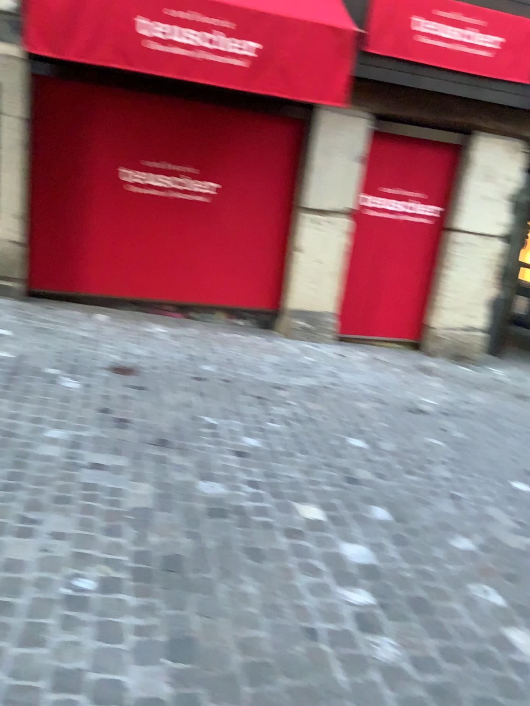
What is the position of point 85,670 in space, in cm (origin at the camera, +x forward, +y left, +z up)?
(154, 47, -85)

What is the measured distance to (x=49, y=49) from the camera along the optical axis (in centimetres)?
405

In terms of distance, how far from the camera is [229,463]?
2975 millimetres

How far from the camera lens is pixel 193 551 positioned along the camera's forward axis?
2.17 metres

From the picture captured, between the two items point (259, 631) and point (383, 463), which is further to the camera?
point (383, 463)

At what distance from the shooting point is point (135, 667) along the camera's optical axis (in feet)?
5.18

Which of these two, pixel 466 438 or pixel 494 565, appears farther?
pixel 466 438

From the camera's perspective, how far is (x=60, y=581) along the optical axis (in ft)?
6.10

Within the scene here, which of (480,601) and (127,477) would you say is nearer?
(480,601)

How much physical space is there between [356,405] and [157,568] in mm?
2492

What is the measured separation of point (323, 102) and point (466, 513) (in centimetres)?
320

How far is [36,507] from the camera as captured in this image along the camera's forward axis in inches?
88.3

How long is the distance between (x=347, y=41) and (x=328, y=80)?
32 centimetres

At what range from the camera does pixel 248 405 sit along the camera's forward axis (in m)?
3.87

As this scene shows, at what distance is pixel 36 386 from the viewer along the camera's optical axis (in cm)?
346

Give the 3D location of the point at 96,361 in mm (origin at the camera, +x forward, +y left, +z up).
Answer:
(4109, 1174, -113)

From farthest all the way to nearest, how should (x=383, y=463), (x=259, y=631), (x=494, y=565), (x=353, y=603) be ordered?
(x=383, y=463)
(x=494, y=565)
(x=353, y=603)
(x=259, y=631)

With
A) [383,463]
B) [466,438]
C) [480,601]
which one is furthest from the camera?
[466,438]

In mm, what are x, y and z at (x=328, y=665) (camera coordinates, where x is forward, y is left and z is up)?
(1738, -191, -949)

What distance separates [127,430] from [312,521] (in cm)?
114

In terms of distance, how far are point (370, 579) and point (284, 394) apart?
209 centimetres

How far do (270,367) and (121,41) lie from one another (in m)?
2.64

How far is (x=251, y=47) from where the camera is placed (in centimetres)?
427
